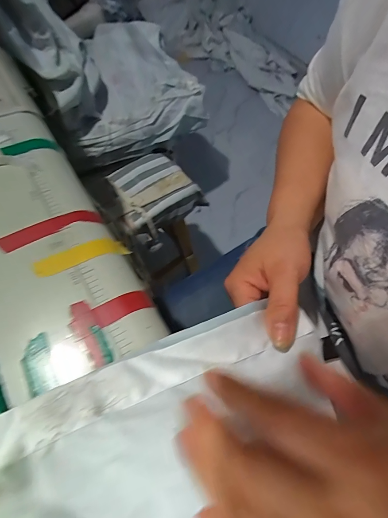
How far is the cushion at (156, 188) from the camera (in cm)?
75.4
